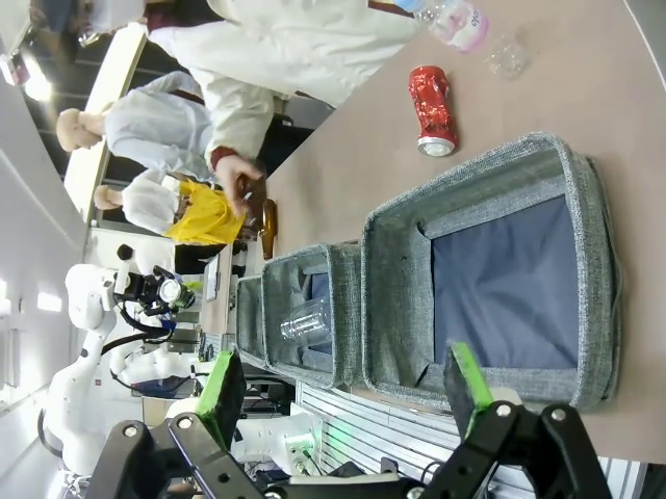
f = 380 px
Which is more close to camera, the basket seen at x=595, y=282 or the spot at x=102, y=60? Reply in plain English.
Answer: The basket seen at x=595, y=282 is the nearer one.
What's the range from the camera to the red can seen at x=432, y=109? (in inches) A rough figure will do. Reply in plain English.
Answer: Looks like 18 inches.
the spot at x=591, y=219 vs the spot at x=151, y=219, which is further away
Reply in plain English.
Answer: That would be the spot at x=151, y=219.
